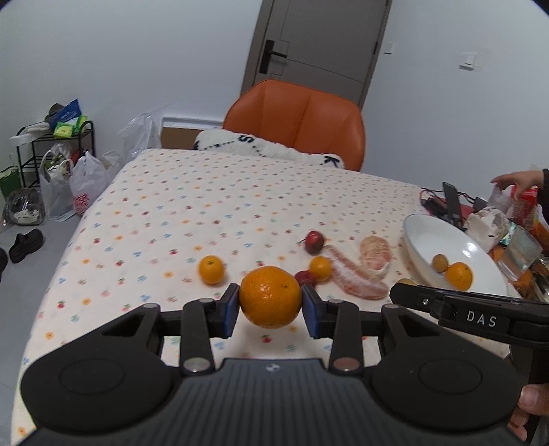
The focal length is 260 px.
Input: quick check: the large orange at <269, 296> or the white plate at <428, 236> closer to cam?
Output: The large orange
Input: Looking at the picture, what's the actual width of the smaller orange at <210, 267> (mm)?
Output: 23 mm
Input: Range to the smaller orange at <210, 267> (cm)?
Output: 21.7 cm
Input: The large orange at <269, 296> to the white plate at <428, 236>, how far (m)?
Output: 0.355 m
